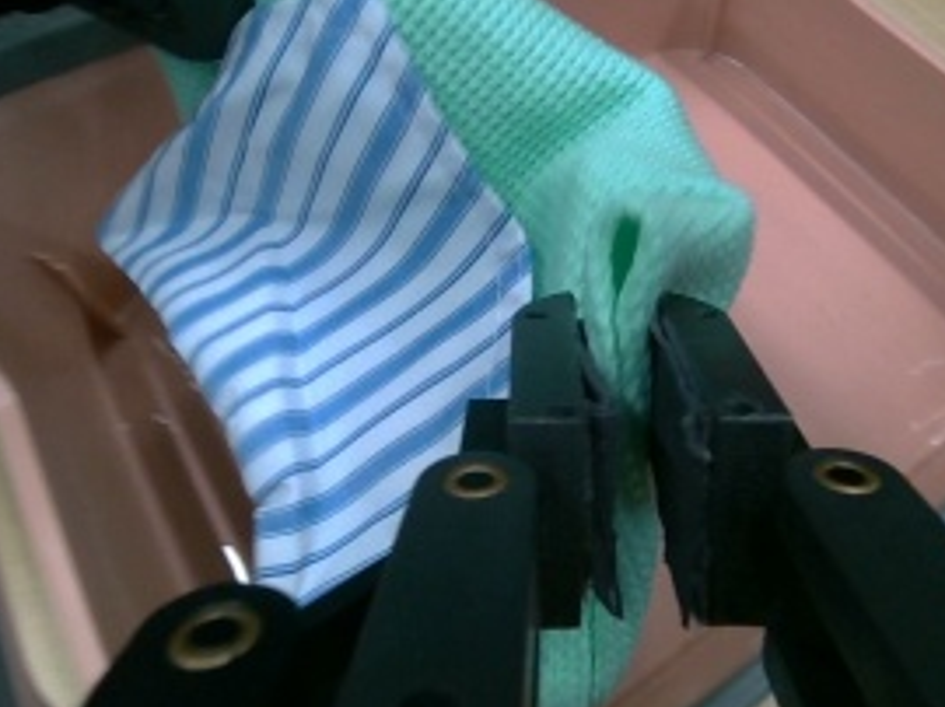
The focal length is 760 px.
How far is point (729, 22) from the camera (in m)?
0.283
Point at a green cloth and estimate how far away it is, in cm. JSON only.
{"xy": [568, 120], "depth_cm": 12.0}
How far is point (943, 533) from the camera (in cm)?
6.0
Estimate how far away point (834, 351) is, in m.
0.232
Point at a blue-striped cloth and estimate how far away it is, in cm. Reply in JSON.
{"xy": [320, 246], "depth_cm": 13.4}
